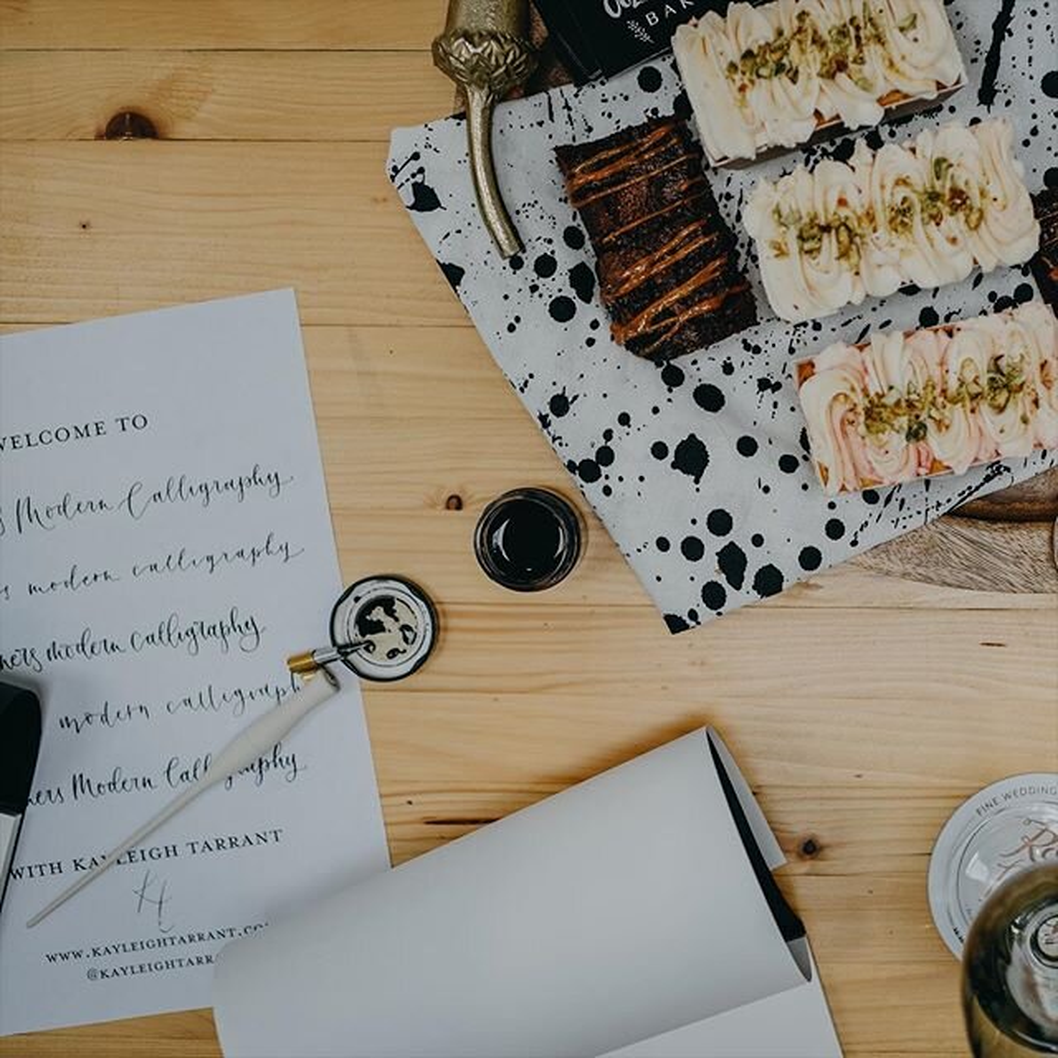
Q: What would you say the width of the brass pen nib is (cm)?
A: ~0.8 centimetres
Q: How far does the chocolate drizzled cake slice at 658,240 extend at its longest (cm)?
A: ~9.2 centimetres
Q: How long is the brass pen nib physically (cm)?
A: ~3.3 centimetres
